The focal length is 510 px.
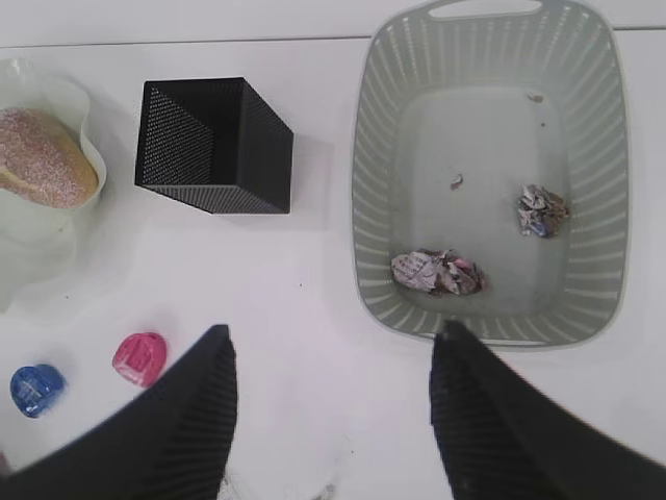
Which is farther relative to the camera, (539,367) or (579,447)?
(539,367)

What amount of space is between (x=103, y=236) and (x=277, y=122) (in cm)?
19.9

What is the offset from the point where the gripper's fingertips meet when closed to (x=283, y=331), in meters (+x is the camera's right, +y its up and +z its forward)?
(-0.040, -0.057, 0.291)

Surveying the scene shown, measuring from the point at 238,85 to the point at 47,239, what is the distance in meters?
0.26

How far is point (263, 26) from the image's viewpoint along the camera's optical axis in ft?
1.50

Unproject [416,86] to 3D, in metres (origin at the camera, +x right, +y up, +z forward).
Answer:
(0.065, 0.113, 0.404)

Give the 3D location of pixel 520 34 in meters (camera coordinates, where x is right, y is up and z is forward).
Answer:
(0.127, 0.133, 0.351)

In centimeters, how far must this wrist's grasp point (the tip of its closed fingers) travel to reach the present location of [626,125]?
25.1

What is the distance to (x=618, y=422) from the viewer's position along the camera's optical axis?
34.8 cm

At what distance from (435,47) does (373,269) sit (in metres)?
0.17

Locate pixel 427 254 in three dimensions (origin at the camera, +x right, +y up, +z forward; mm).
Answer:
(69, -19, 383)

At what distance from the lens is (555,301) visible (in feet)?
1.19

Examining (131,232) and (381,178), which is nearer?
(381,178)

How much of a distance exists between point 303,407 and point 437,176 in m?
0.21

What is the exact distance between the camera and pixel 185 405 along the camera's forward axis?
0.08m

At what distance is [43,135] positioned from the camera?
0.43m

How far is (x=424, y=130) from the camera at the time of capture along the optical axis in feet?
1.34

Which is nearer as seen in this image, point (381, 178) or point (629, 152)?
point (629, 152)

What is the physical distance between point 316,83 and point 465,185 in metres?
0.15

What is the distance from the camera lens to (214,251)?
0.44 metres

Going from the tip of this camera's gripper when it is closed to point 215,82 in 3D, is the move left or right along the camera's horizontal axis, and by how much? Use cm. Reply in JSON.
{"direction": "left", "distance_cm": 7.8}

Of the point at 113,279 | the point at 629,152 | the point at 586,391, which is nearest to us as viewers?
the point at 629,152

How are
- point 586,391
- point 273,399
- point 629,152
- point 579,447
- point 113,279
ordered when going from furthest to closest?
1. point 113,279
2. point 273,399
3. point 586,391
4. point 629,152
5. point 579,447

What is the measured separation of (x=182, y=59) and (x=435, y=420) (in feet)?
1.45

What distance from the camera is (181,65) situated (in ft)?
1.55

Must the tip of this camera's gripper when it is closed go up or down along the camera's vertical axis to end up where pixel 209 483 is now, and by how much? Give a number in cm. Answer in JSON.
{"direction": "down", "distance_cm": 2.3}

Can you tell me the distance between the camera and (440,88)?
0.41m
